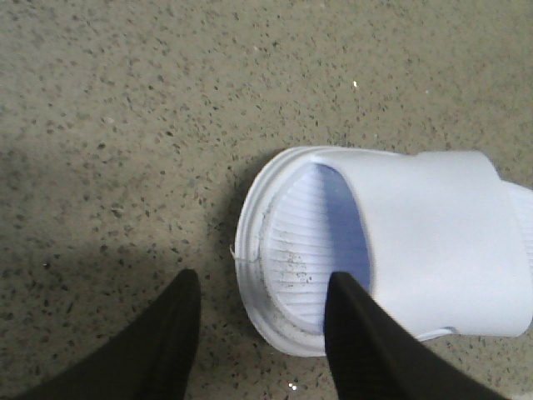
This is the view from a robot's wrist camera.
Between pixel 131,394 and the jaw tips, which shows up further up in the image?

the jaw tips

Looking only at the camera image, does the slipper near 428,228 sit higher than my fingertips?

yes

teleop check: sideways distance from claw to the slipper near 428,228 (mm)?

right 70 millimeters

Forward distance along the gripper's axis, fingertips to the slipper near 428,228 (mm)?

approximately 59 millimeters

